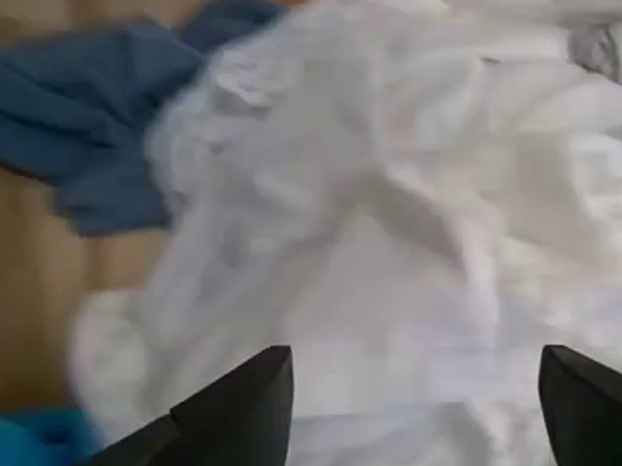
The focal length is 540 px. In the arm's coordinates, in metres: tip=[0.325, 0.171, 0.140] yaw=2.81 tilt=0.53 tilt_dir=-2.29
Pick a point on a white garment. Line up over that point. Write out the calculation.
White garment: pixel (447, 219)
Where the gripper would land: (365, 362)
Gap right in the picture ~ 0.023 m
Gap up in the picture ~ 0.042 m
Picture right, in the arm's axes = (cos(yaw), sin(yaw)) = (cos(2.81), sin(2.81)) = (-0.946, 0.326)
Picture up, in the arm's axes = (-sin(yaw), cos(yaw)) = (-0.326, -0.946)
Move = gap right * picture right + gap up * picture up = 0.023 * (-0.946, 0.326) + 0.042 * (-0.326, -0.946) = (-0.035, -0.032) m
Target = tip + move = (0.325, 0.171) + (-0.035, -0.032) = (0.290, 0.139) m
Length of the move = sqrt((-0.035)**2 + (-0.032)**2) = 0.047 m
Lined up already (within 0.02 m)? 0.047 >= 0.02, so no
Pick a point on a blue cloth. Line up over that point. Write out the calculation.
Blue cloth: pixel (52, 101)
Where the gripper would land: (365, 362)
Gap right in the picture ~ -0.111 m
Gap up in the picture ~ 0.100 m
Picture right, in the arm's axes = (cos(yaw), sin(yaw)) = (cos(2.81), sin(2.81)) = (-0.946, 0.326)
Picture up, in the arm's axes = (-sin(yaw), cos(yaw)) = (-0.326, -0.946)
Move = gap right * picture right + gap up * picture up = -0.111 * (-0.946, 0.326) + 0.100 * (-0.326, -0.946) = (0.072, -0.131) m
Target = tip + move = (0.325, 0.171) + (0.072, -0.131) = (0.397, 0.040) m
Length of the move = sqrt(0.072**2 + (-0.131)**2) = 0.149 m
Lined up already (within 0.02 m)? 0.149 >= 0.02, so no
